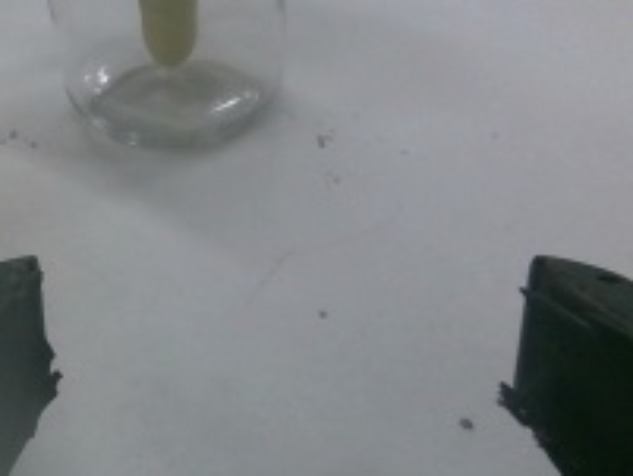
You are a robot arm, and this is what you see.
Query: Am I right that pixel (486, 452) is closer to the camera than pixel (124, 250), or not? True or false?
Result: true
Query: Pixel (36, 7) — depth? Use a full sentence.
Result: In camera coordinates, pixel (36, 7) has a depth of 34.3cm.
Query: Compute the norm of the vector from pixel (486, 452) to pixel (571, 209). Use a full sentence.
Result: The straight-line distance between pixel (486, 452) and pixel (571, 209) is 10.0cm.
Query: Find the depth of pixel (291, 304). Use a full sentence.
Result: Pixel (291, 304) is at a depth of 19.0cm.
Query: How far does pixel (89, 80) lie from the point of view of this shot? Use a full sentence.
Result: The camera sees pixel (89, 80) at a depth of 23.2cm.
Query: How much distance separates the camera from pixel (571, 209)? Use a full sentence.
Result: Pixel (571, 209) lies at roughly 23.0cm from the camera.
Query: How far is pixel (259, 231) from where the picture was taken? Use a full sentence.
Result: In this image, the depth of pixel (259, 231) is roughly 21.3cm.
